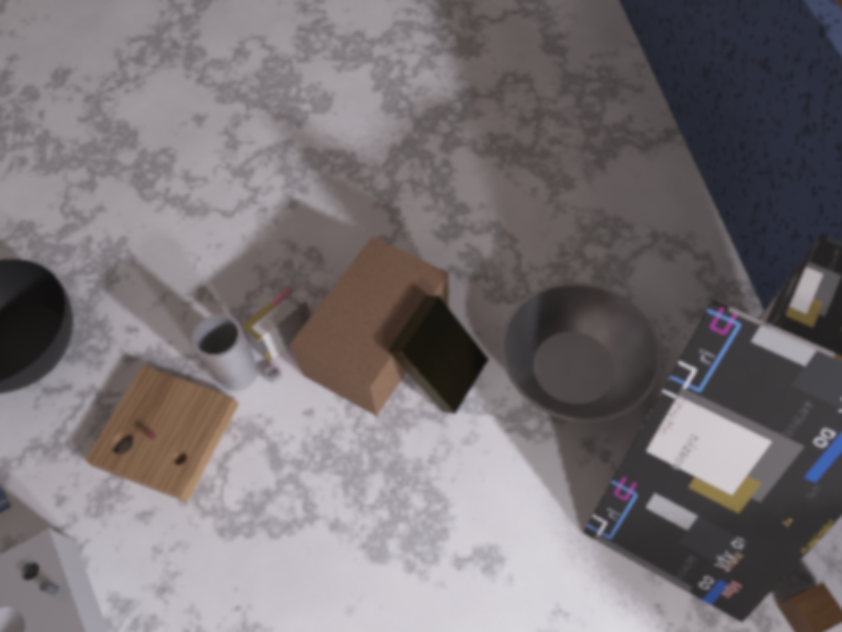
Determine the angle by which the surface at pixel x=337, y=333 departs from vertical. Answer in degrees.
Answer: about 90 deg
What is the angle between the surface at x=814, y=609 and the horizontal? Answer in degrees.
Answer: about 1 deg
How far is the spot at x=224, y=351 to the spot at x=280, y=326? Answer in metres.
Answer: about 0.054 m
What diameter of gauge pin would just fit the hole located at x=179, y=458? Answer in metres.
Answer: about 0.011 m
